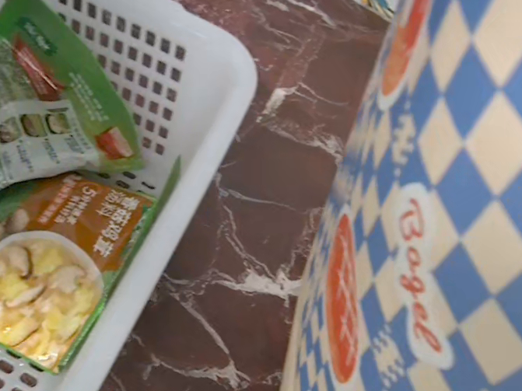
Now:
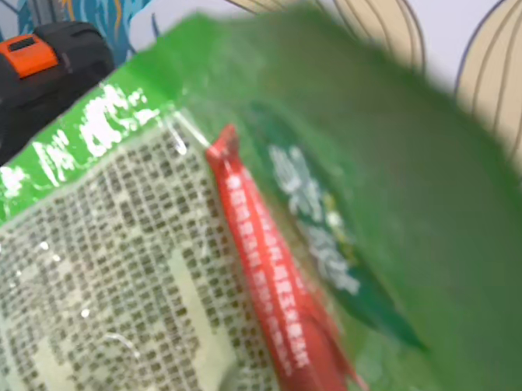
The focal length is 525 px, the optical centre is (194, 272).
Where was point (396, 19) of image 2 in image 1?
out of view
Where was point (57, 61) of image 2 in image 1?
out of view
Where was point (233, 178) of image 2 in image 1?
moved
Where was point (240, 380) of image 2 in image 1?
moved
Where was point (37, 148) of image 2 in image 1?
moved
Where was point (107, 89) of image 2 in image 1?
moved
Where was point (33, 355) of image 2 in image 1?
moved
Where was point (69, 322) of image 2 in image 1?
moved
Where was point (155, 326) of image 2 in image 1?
moved
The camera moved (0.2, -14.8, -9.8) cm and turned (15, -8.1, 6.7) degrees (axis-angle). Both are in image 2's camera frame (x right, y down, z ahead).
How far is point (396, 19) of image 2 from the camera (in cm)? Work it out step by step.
Match in image 1: out of view, so can't triangulate
Depth ≈ 47.5 cm
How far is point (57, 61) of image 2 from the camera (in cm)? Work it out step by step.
Match in image 1: out of view, so can't triangulate
Depth ≈ 45.9 cm
